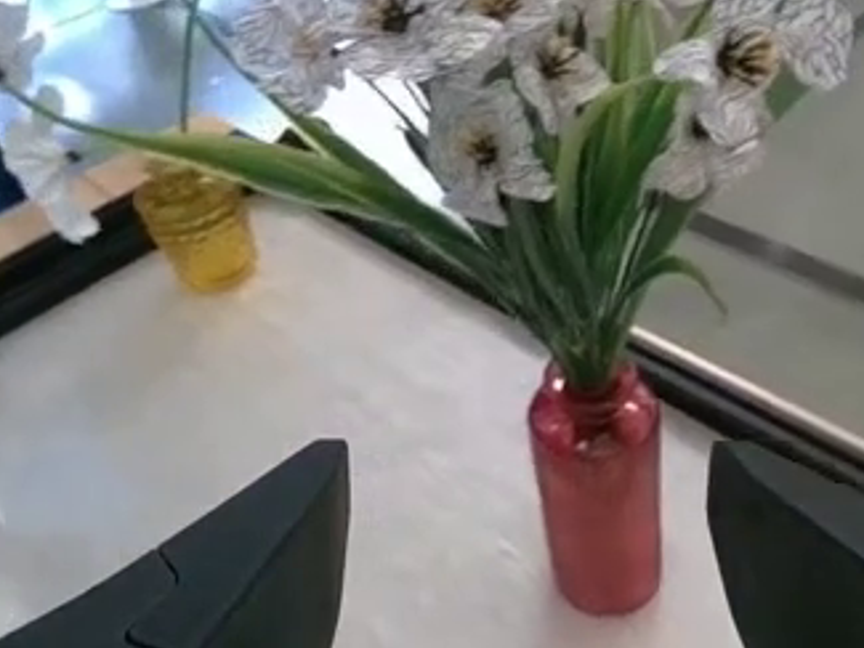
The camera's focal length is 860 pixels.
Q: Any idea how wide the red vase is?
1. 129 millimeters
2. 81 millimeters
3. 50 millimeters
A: 3
